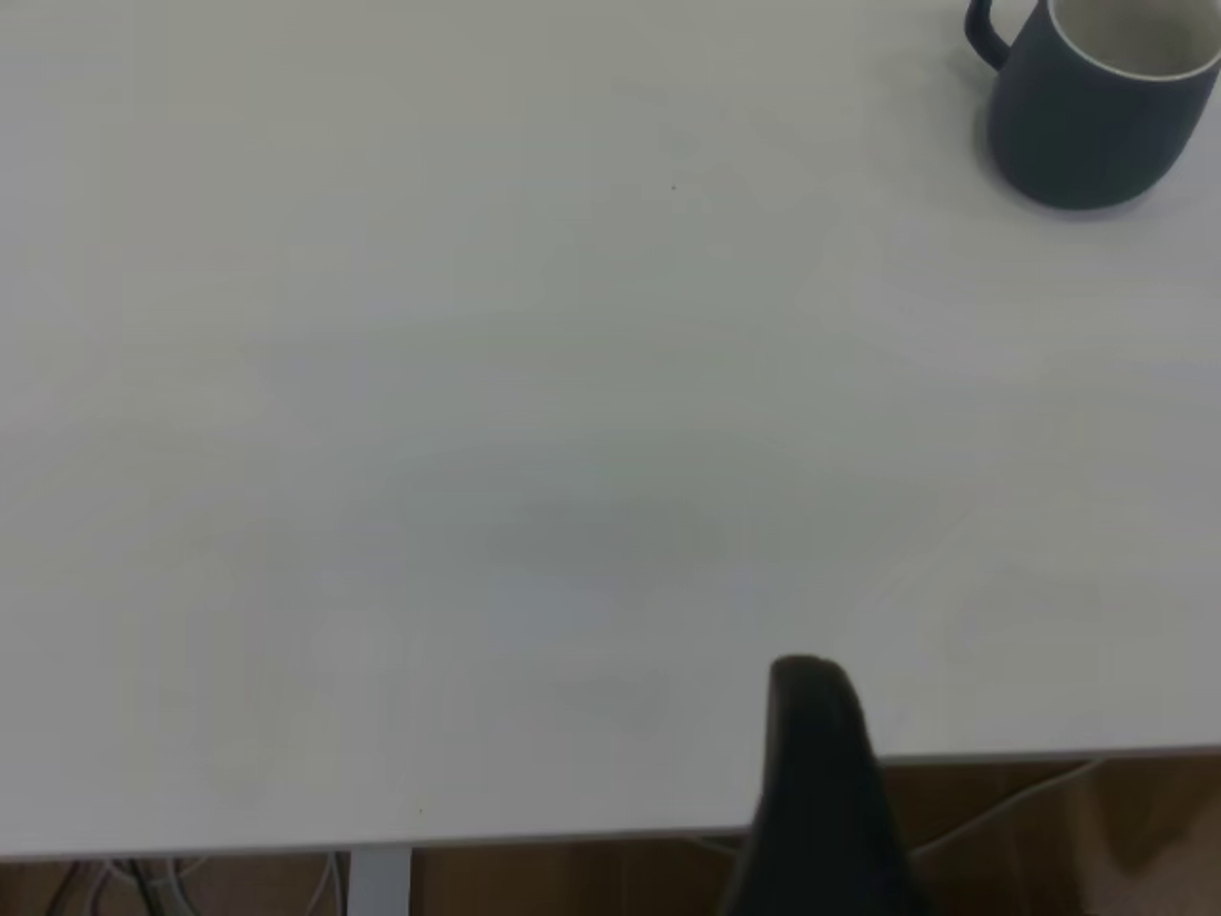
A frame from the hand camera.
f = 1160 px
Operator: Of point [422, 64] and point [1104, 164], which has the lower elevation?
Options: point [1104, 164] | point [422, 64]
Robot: point [422, 64]
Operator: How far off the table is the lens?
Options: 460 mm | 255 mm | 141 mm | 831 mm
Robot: 460 mm
